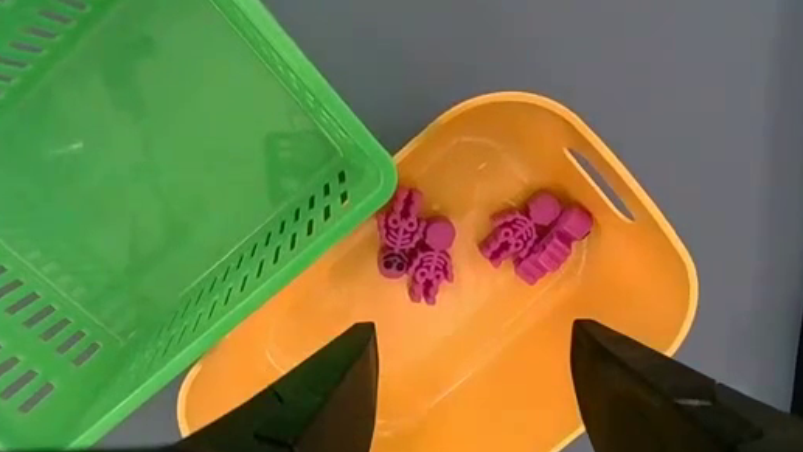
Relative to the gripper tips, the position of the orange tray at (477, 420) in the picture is lower.
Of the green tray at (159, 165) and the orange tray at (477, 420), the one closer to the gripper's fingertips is the orange tray.
